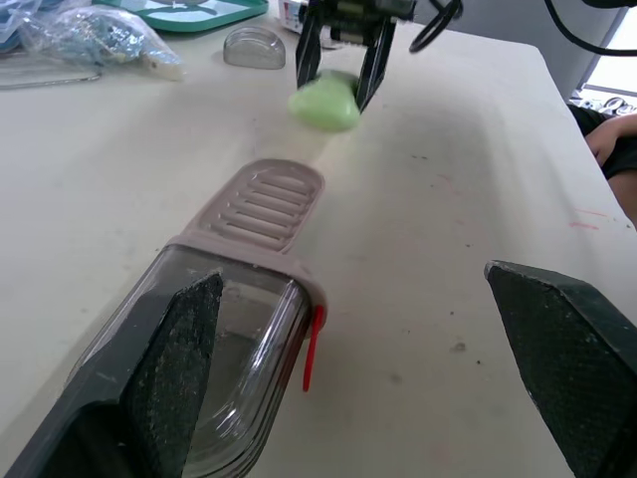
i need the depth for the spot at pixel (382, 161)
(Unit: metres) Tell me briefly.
Maybe 0.297 metres.
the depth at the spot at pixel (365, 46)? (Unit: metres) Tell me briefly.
Estimated at 0.314 metres.
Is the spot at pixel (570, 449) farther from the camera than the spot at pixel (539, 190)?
no
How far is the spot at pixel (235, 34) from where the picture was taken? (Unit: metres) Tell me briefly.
0.430 metres.
